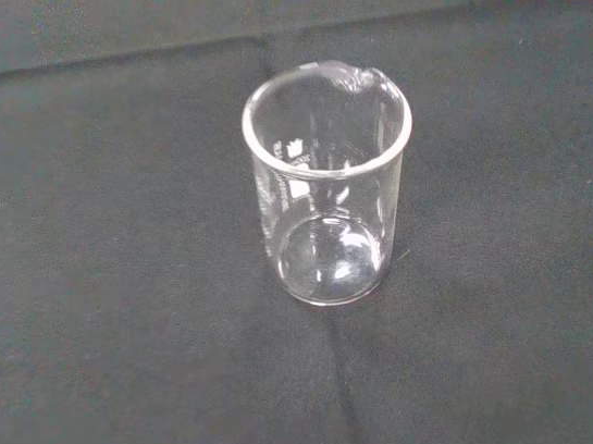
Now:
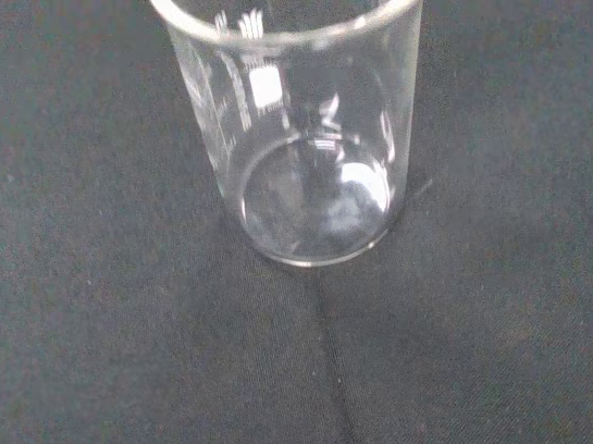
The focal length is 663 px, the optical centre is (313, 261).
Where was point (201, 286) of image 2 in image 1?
[251, 318]
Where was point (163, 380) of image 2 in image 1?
[227, 379]
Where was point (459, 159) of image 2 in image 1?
[428, 236]
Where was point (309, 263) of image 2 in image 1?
[324, 304]
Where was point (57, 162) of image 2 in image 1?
[148, 229]
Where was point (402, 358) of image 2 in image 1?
[386, 369]
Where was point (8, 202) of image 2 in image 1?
[115, 257]
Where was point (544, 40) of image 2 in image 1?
[490, 154]
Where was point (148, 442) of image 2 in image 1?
[219, 419]
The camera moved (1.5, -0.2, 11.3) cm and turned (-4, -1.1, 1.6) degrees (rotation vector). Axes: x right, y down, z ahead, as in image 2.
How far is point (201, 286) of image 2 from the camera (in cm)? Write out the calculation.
In image 1: (251, 318)
Lens distortion: small
Without the rotation = (251, 318) rotated by (4, 1.1, -1.6) degrees = (265, 273)
Shift in x = 265 - 201 = 64 px
Pixels from centre = 265 - 313 = -48 px
Depth = (focal length * move right - pixels from centre * move ahead) / shift = (663 * 1.5 - (-48) * 11.3) / 64 = (994.5 - (-542.4)) / 64 = 1536.9 / 64 = 24.0 cm
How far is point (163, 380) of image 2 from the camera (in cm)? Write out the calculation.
In image 1: (227, 379)
Lens distortion: small
Without the rotation = (227, 379) rotated by (4, 1.1, -1.6) degrees = (243, 334)
Shift in x = 243 - 163 = 80 px
Pixels from centre = 243 - 313 = -70 px
Depth = (focal length * move right - pixels from centre * move ahead) / shift = (663 * 1.5 - (-70) * 11.3) / 80 = (994.5 - (-791)) / 80 = 1785.5 / 80 = 22.3 cm
